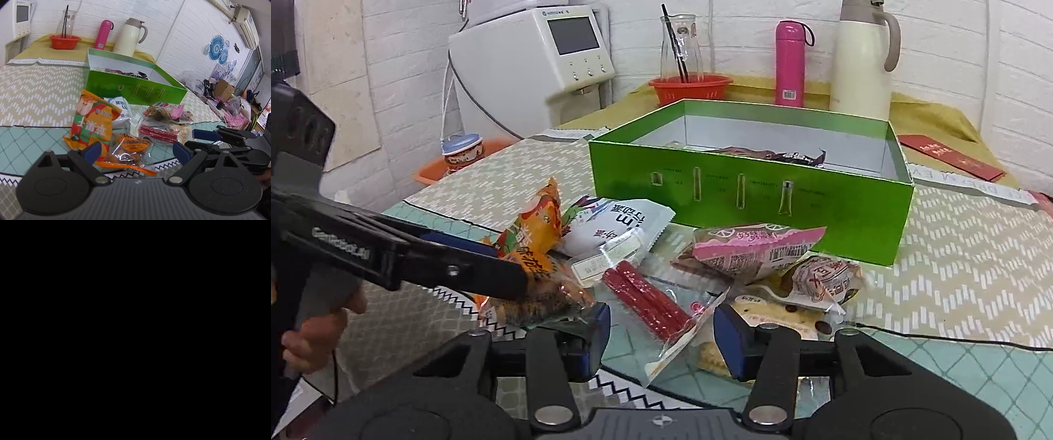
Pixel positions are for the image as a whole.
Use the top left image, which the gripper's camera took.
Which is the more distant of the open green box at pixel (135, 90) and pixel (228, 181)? That's the open green box at pixel (135, 90).
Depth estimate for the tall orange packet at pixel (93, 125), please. I'd say 16.8 cm.
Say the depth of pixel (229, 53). The depth is 122.9 cm.
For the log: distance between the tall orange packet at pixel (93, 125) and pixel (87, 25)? Around 72.2 cm, point to point.
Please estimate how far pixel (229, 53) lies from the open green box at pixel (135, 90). I get 169.1 cm.
